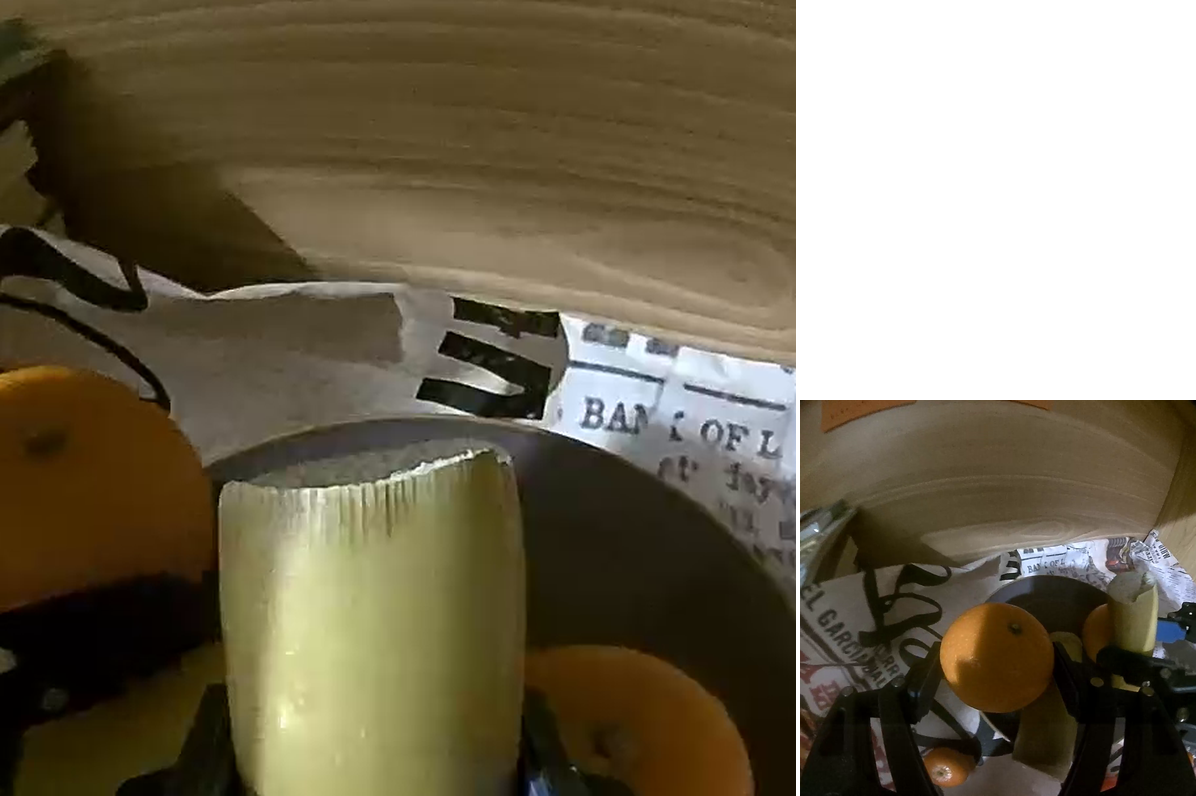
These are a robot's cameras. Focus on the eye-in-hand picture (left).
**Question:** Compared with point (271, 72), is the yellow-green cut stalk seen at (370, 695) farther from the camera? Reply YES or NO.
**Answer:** NO

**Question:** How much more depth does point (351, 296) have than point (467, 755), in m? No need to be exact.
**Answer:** Point (351, 296) sits 0.13 m further back.

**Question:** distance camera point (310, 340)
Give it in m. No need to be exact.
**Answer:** Somewhere near 0.23 m.

